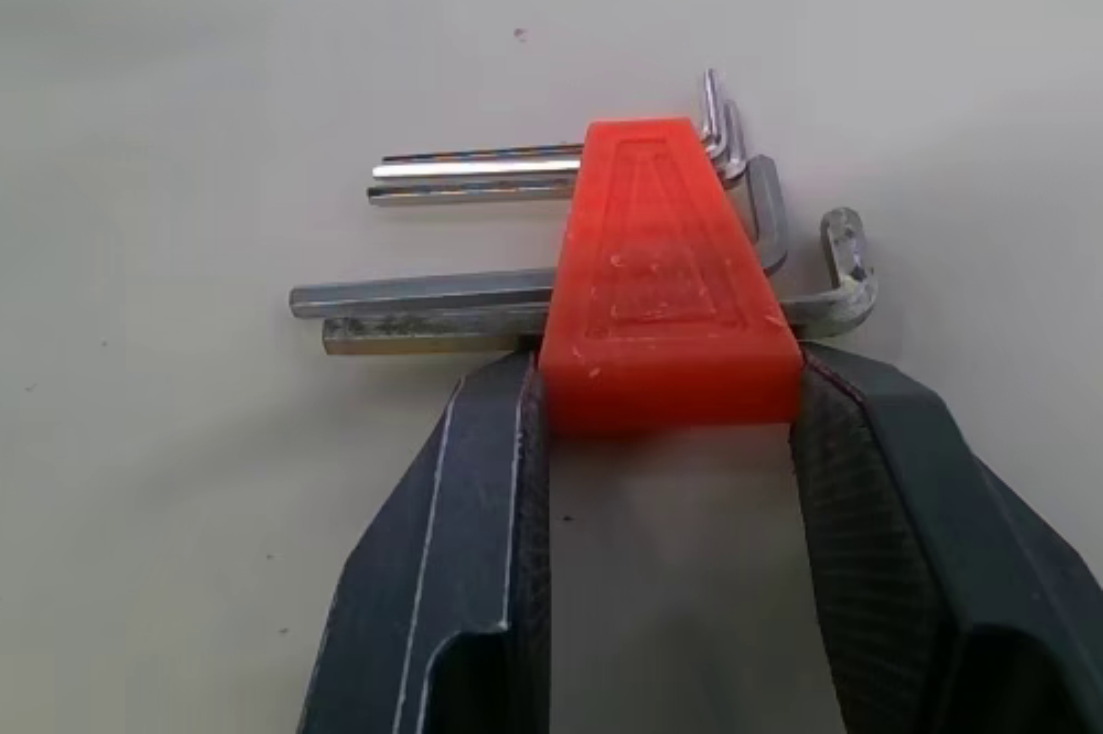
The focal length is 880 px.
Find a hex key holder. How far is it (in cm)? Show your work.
Pixel: (671, 283)
Endpoints: (557, 281), (764, 271)
Size in the image = √((764 − 557)² + (281 − 271)²) = 207 px
True size ≈ 2.3 cm
Depth = focal length × true size / size in the image = 880 × 2.3 / 207 = 9.8 cm
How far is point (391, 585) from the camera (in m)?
0.063
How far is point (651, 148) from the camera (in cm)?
12.0
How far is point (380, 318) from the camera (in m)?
0.110
